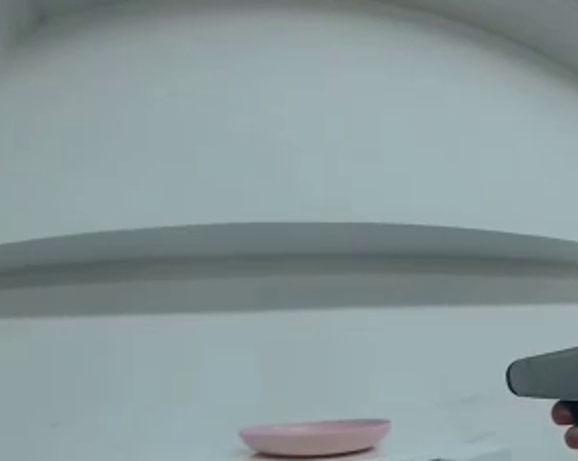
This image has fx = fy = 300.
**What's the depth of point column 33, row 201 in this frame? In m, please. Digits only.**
0.676

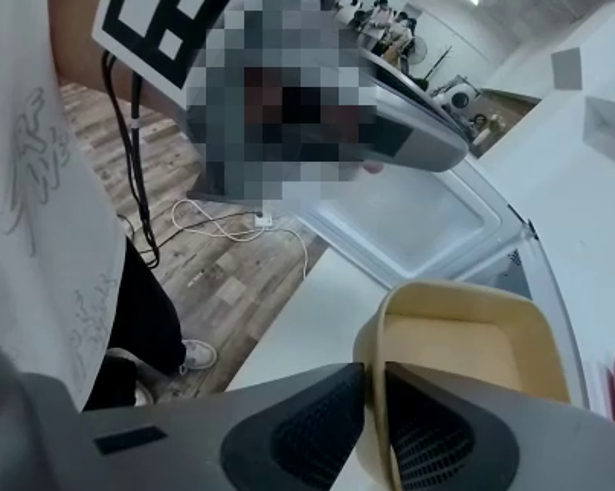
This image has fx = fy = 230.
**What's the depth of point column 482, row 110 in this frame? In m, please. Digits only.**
2.493

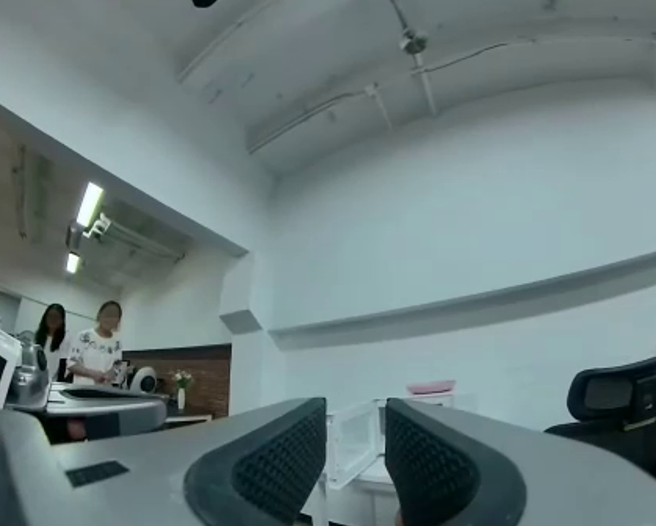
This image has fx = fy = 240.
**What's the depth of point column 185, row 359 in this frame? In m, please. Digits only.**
2.683

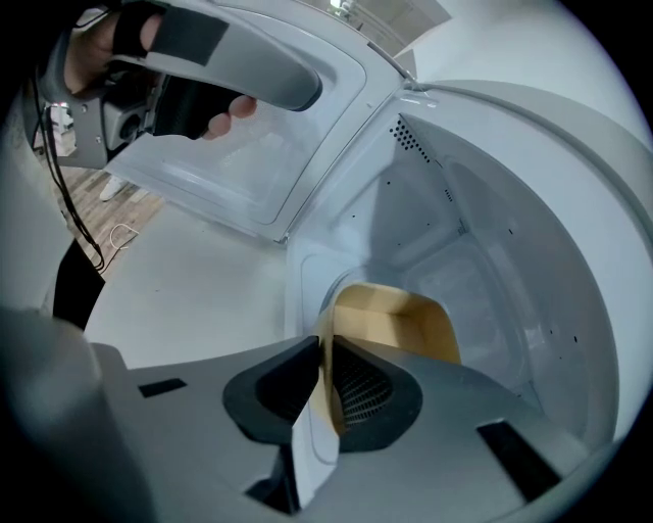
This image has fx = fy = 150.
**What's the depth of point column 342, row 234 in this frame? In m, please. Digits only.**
0.226

